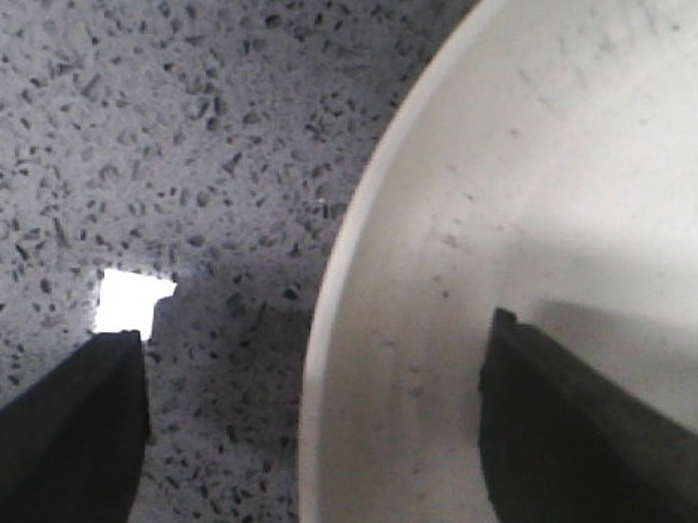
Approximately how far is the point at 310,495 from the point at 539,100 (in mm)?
73

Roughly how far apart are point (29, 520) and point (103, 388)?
0.021 metres

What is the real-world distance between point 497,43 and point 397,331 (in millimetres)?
49

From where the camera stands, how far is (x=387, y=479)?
0.127 m

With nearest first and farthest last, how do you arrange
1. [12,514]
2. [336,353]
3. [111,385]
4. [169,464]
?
[12,514] → [111,385] → [336,353] → [169,464]

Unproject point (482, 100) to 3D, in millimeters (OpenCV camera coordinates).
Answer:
(21, -26, 117)

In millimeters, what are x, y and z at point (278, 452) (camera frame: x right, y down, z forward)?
(-13, 35, 138)

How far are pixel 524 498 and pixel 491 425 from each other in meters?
0.014

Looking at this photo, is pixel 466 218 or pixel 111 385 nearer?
pixel 111 385

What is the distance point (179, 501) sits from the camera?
0.139 m

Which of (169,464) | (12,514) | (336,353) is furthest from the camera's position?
(169,464)

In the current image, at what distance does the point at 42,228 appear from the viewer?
0.441 feet

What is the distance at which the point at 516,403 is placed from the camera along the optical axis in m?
0.109

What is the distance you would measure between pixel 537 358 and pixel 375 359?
2.9 centimetres

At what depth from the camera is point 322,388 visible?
11.6 centimetres

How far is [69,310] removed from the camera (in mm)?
136

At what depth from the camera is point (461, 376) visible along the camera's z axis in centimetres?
13.1

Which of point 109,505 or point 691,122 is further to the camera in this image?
point 691,122

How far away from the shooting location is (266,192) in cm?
13.4

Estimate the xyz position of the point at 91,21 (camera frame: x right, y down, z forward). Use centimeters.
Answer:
(-4.8, -4.4, 13.1)

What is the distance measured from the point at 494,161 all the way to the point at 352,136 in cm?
2.6

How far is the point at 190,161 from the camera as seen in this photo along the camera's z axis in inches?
5.24
